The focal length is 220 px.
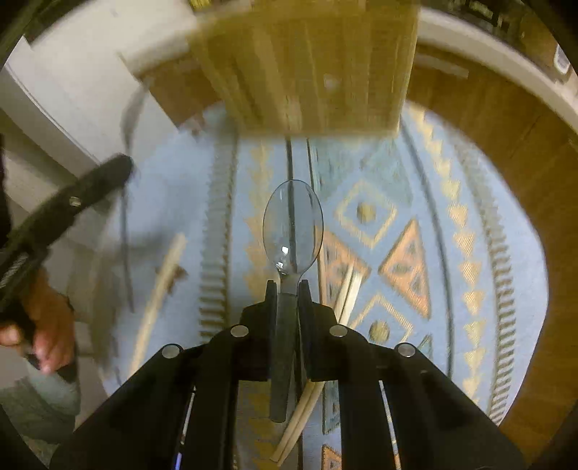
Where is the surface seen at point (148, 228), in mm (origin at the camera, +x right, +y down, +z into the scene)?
(-173, -9, 238)

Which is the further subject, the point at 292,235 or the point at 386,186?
the point at 386,186

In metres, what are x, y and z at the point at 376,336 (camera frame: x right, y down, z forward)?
(0.072, 0.081, 0.155)

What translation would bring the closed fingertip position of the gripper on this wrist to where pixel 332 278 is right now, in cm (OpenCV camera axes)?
(3.6, -0.1, 4.8)

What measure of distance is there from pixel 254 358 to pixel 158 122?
71.3 cm

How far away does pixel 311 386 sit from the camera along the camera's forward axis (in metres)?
0.150

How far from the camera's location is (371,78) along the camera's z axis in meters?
0.140

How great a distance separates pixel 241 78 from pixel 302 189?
0.124 meters

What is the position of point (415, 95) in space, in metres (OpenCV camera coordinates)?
(0.261, -0.284, 0.329)

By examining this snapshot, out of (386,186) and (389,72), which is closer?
(389,72)

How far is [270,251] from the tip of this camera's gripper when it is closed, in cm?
3.0

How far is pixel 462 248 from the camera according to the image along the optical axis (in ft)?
0.517

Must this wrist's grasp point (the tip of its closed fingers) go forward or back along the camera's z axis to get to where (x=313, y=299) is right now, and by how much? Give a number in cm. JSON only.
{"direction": "forward", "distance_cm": 4.6}

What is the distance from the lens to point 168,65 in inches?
14.25

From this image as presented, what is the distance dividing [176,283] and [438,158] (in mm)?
307

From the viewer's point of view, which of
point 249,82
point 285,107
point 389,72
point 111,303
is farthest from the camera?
point 111,303

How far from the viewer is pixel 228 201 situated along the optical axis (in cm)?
22.2

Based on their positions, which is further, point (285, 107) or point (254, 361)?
point (285, 107)

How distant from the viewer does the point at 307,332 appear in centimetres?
8.3

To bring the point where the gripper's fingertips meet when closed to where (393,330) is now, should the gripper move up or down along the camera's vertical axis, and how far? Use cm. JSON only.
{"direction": "down", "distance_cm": 4.0}

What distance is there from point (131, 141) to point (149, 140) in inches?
2.77

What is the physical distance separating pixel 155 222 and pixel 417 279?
0.940ft

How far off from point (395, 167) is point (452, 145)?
92mm

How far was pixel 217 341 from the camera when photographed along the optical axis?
0.073 metres

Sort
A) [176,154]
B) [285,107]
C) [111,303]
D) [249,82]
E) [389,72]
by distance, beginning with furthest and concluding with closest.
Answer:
[176,154]
[111,303]
[285,107]
[249,82]
[389,72]

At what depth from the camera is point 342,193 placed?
199 millimetres

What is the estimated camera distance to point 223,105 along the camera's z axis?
0.928 feet
